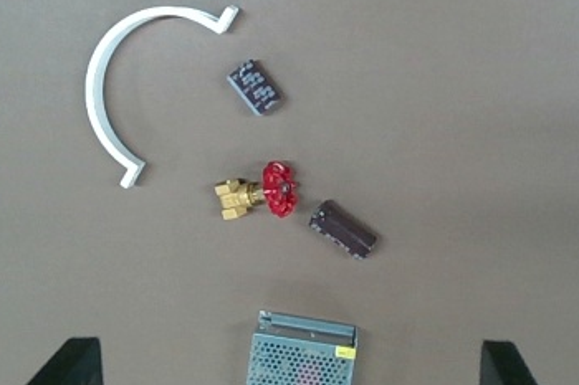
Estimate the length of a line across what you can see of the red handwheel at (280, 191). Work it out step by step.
Physical size ≈ 5.0 cm
Edge pixels: (280, 162), (280, 217)
Size in pixels = 217 − 162 = 55 px
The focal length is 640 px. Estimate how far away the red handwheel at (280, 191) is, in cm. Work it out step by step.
Distance = focal length × physical size ÷ size in pixels = 640 × 5.0 ÷ 55 = 58.2 cm
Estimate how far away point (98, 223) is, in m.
0.636
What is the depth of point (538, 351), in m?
0.635
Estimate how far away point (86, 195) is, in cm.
63.3
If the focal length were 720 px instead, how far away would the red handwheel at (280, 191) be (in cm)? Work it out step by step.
Distance = focal length × physical size ÷ size in pixels = 720 × 5.0 ÷ 55 = 65.5 cm
